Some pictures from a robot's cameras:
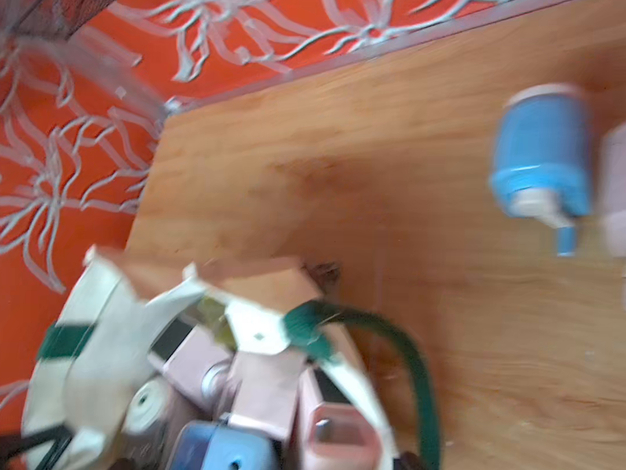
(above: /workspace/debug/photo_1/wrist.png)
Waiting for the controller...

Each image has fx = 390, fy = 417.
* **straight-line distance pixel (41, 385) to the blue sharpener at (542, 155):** 42 centimetres
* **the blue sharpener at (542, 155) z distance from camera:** 28 centimetres
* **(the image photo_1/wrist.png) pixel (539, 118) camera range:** 29 centimetres
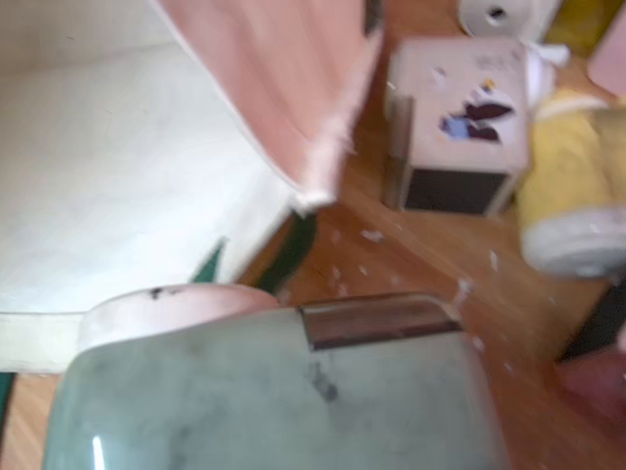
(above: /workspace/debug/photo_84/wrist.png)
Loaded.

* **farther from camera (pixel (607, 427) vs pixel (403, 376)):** pixel (607, 427)
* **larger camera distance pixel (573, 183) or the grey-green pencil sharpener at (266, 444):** pixel (573, 183)
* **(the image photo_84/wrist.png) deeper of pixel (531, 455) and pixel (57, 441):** pixel (531, 455)
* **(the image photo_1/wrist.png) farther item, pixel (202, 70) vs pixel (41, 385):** pixel (202, 70)
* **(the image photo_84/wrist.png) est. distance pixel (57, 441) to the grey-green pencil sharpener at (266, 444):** 4 centimetres
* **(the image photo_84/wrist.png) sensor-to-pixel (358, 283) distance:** 21 centimetres
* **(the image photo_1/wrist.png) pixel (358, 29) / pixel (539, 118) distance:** 32 centimetres
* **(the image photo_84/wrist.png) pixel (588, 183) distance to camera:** 18 centimetres
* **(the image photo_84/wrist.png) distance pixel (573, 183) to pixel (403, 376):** 15 centimetres
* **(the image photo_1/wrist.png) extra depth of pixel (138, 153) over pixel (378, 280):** 41 centimetres
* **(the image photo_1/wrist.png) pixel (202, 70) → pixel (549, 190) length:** 60 centimetres
